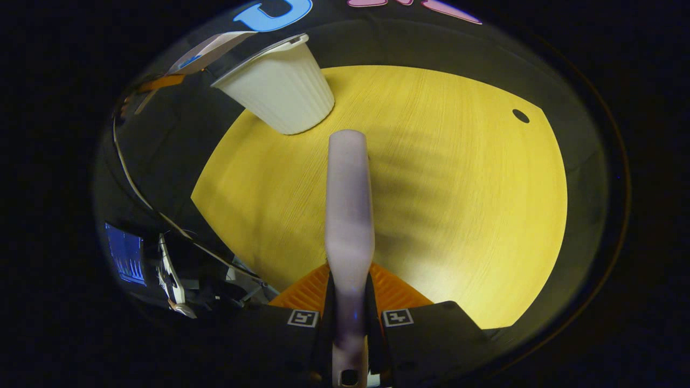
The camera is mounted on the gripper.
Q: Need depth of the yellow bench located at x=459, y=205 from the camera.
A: I'd say 20.4 cm.
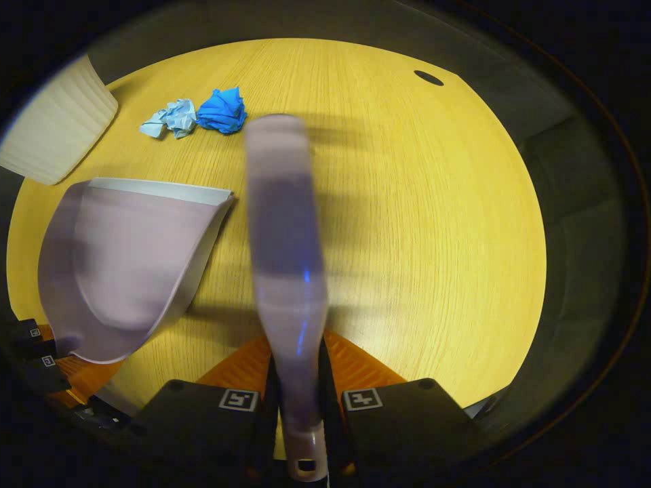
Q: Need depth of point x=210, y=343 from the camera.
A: I'd say 12.7 cm.
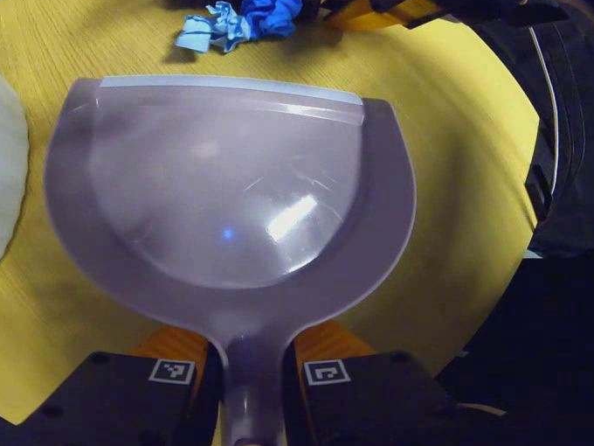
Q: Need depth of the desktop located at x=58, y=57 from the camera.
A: I'd say 12.9 cm.
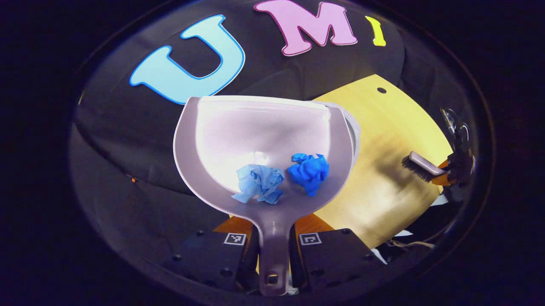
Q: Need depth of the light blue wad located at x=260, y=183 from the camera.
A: I'd say 15.1 cm.
